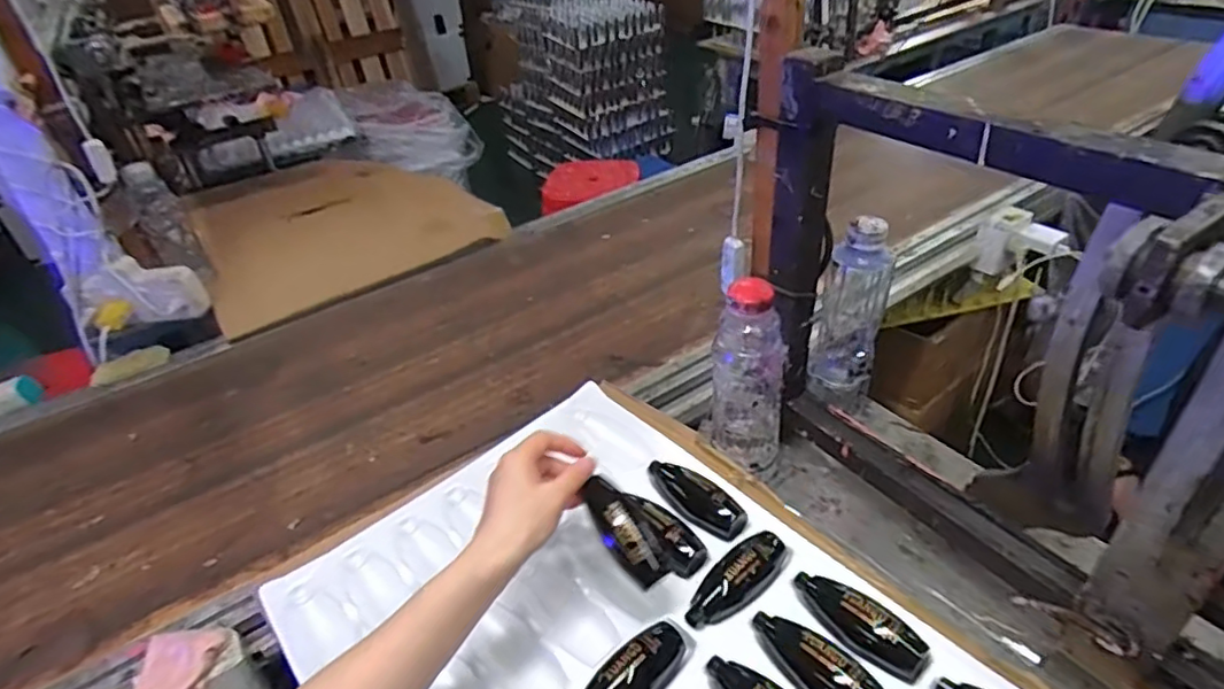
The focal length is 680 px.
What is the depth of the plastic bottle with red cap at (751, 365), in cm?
62.0
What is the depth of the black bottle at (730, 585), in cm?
52.8
